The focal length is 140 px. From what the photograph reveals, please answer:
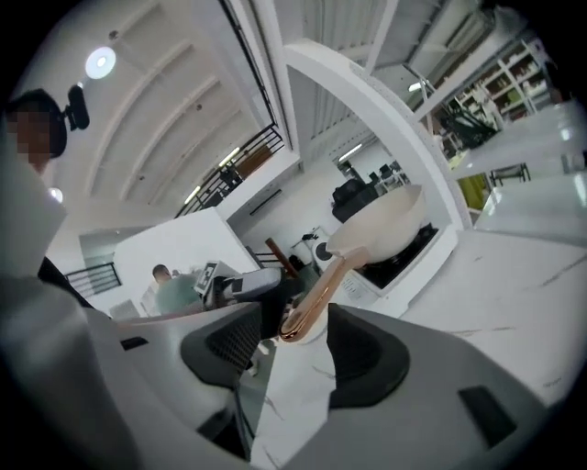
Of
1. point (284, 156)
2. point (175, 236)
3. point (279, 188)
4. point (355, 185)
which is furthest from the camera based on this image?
point (279, 188)

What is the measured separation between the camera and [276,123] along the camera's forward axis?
3070mm

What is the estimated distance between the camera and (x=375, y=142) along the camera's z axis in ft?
16.520

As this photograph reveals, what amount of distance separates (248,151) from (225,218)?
191.7cm

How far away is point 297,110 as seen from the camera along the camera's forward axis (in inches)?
61.84

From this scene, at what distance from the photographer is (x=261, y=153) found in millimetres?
3308

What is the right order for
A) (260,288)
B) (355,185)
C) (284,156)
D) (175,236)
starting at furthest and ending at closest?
1. (284,156)
2. (175,236)
3. (355,185)
4. (260,288)

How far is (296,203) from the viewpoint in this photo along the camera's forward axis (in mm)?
4341

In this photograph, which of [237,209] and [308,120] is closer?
[308,120]

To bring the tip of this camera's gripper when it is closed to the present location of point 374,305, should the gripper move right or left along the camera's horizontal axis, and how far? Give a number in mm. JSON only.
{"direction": "right", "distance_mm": 170}

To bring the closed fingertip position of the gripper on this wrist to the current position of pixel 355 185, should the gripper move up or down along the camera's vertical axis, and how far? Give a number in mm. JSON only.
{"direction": "up", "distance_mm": 581}

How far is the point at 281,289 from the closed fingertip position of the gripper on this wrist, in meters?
0.065

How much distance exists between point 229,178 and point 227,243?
8.807ft

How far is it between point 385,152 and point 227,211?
6806mm

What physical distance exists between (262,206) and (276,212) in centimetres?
50.8

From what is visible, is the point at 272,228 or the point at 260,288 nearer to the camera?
the point at 260,288

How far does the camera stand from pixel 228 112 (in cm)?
384.7

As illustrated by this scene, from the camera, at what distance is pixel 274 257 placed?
3.916m

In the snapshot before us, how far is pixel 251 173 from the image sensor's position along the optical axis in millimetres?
3344

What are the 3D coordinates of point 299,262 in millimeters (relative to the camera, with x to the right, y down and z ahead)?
(171, 882, 4455)

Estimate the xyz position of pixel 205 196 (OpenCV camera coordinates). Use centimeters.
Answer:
(-266.3, -117.8, 369.8)

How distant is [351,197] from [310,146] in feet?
8.277

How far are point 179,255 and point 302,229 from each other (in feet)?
10.965

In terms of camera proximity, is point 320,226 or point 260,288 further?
point 320,226

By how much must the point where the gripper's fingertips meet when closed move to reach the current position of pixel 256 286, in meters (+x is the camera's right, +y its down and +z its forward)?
(-0.040, 0.010, 0.057)

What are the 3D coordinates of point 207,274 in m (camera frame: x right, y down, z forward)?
(-0.155, 0.070, 0.221)

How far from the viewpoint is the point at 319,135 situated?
294.5 cm
